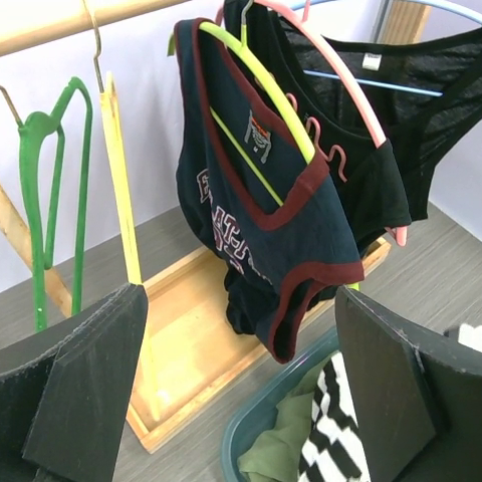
Advance the TCP 0.09 metres along its approach direction: would it remain short of the yellow bar? Answer yes or no.
=> yes
Advance the TCP 0.007 metres along its approach direction: would it remain short of the striped cloth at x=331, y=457? Answer yes or no.
=> yes
Could you work out how far sideways the hand needs to shift to line up with the striped cloth?
=> right by 0.101 metres
Can you confirm the yellow bar lies to the right of the end effector? Answer yes or no.
=> no
